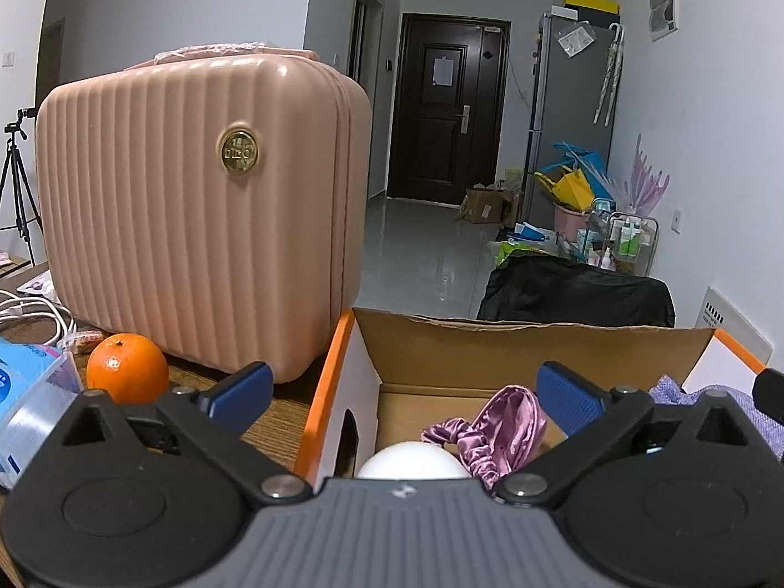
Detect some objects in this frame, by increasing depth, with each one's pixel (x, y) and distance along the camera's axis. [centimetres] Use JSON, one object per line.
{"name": "white round object", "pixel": [406, 460], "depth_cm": 17.8}
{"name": "purple scrunchie", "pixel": [509, 428], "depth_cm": 21.1}
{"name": "orange fruit", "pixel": [130, 367], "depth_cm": 22.4}
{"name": "pink suitcase", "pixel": [207, 205], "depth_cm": 24.0}
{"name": "black bag", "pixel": [538, 288], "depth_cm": 100.8}
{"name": "yellow bag", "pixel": [573, 190], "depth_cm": 218.8}
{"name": "gray refrigerator", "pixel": [567, 89], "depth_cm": 240.6}
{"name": "cardboard box", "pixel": [480, 205], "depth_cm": 391.9}

